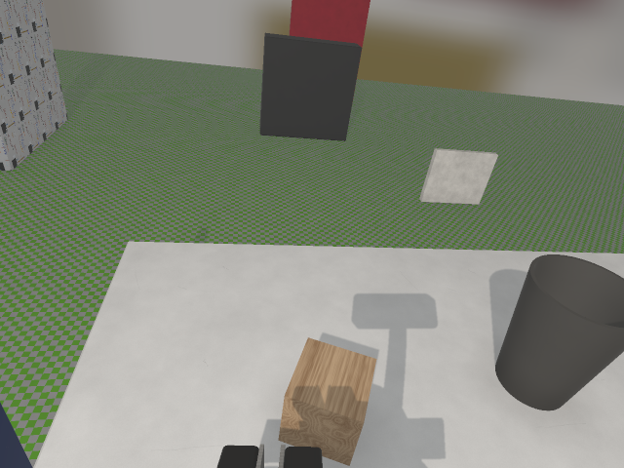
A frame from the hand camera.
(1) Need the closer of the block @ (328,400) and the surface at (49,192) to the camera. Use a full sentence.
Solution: Out of the block @ (328,400) and the surface at (49,192), closest to the camera is the block @ (328,400).
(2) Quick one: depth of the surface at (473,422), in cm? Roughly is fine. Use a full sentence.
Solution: Measured from the camera, the surface at (473,422) is 33 centimeters away.
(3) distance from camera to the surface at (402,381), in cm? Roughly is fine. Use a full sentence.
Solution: In this image, the depth of the surface at (402,381) is roughly 36 centimeters.
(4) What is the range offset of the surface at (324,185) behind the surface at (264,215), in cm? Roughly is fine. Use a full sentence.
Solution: Compared with the surface at (264,215), the surface at (324,185) is farther from the lens by 33 centimeters.
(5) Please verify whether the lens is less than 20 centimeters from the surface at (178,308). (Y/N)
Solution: N.
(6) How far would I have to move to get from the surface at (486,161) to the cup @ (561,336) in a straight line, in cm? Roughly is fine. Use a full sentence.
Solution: The distance of the surface at (486,161) from the cup @ (561,336) is about 197 centimeters.
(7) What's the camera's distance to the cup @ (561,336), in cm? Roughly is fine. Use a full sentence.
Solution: The cup @ (561,336) sits 30 centimeters from the camera.
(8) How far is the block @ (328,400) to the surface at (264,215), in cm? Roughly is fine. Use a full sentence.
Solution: The distance of the block @ (328,400) from the surface at (264,215) is about 163 centimeters.
